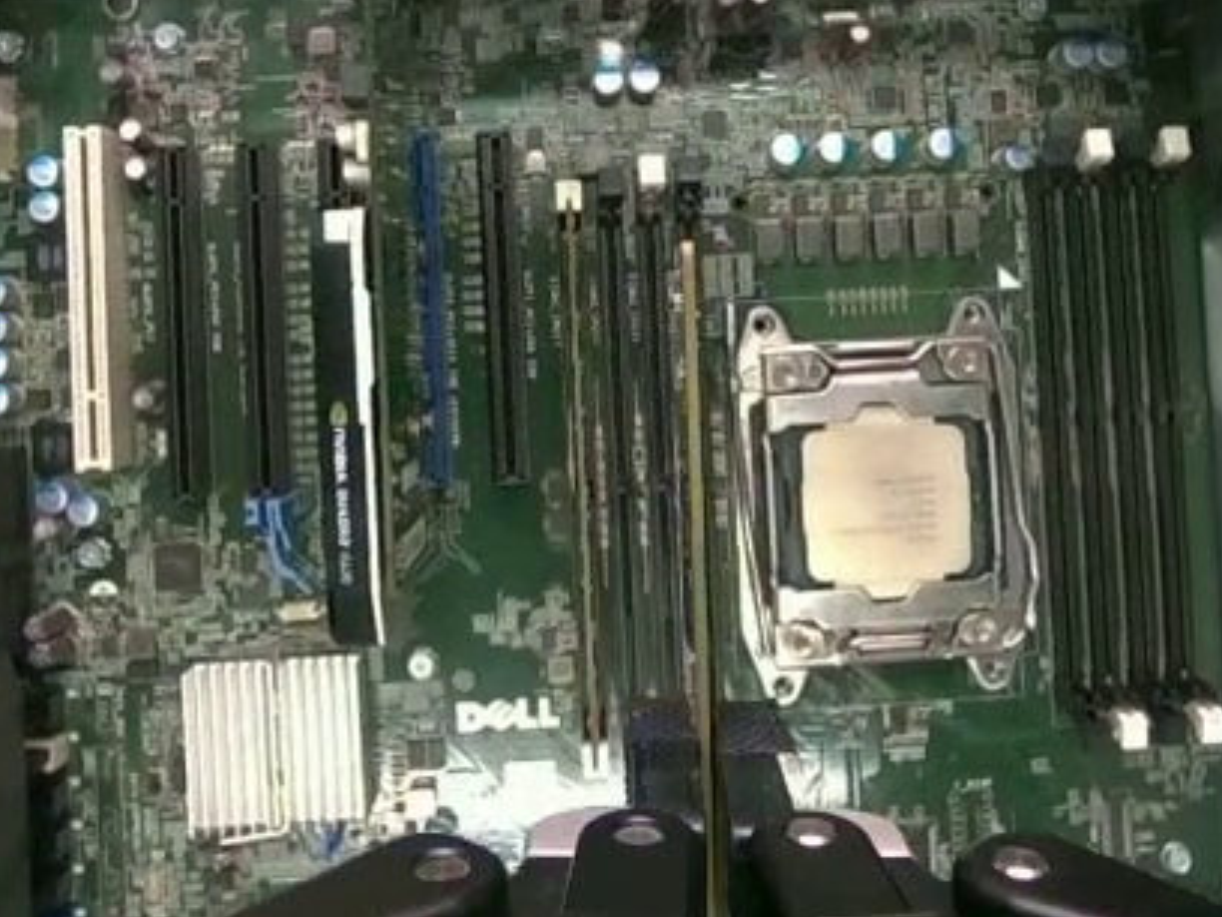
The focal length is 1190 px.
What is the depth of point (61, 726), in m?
0.298
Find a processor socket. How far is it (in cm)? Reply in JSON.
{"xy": [888, 549], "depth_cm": 30.3}
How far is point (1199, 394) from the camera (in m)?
0.315
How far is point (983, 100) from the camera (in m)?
0.316
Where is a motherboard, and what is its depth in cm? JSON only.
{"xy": [495, 370], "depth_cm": 30.5}
